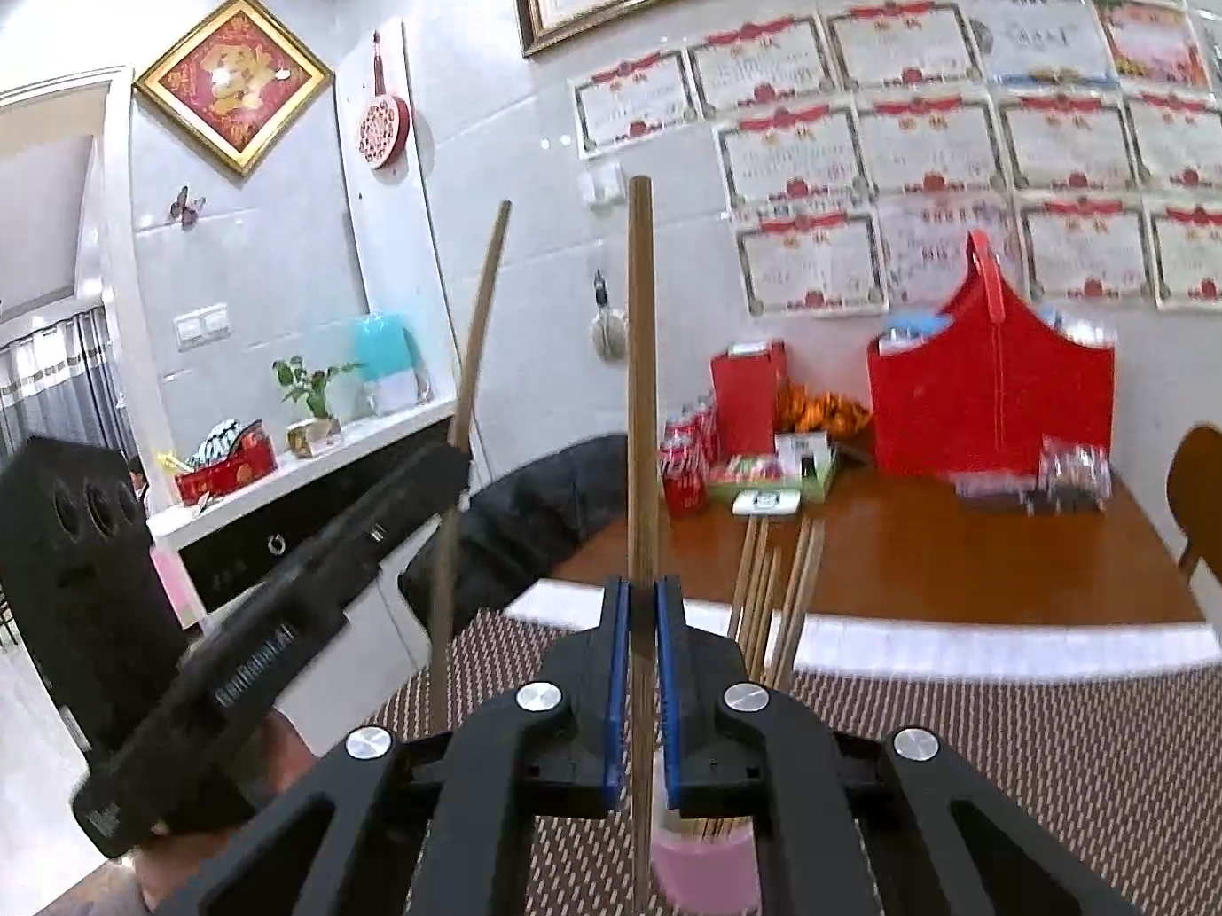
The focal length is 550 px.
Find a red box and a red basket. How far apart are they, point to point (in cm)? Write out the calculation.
Red box: pixel (750, 396), depth ≈ 94.5 cm
Red basket: pixel (990, 405), depth ≈ 69.0 cm
Offset across the image ≈ 32.5 cm
Depth offset = 94.5 - 69.0 = 25.5 cm
Total distance = √(offset across the image² + depth offset²) = √(32.5² + 25.5²) = 41.3 cm
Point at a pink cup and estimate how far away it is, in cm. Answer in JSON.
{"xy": [706, 880], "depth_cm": 22.9}
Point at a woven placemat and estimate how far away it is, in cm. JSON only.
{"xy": [1038, 760], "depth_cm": 27.9}
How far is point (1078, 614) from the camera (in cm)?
40.4
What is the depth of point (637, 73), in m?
0.933
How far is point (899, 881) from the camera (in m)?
0.048
